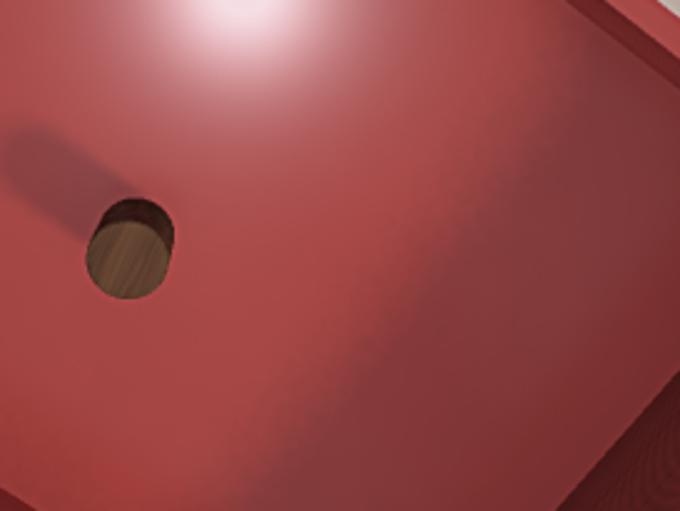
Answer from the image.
Give the depth of the point at column 382, row 267 relative to the camera. -> It's about 0.34 m away.
depth of the bin near column 342, row 158 -> The bin near column 342, row 158 sits about 0.33 m away.
i need the depth for the point at column 178, row 457 -> It's about 0.35 m away.
How far off is the point at column 227, row 203 from whoever took this picture? -> 0.33 m.
Could you work out the distance between the bin near column 342, row 158 and the cylinder near column 130, row 248? -> Looks like 0.07 m.
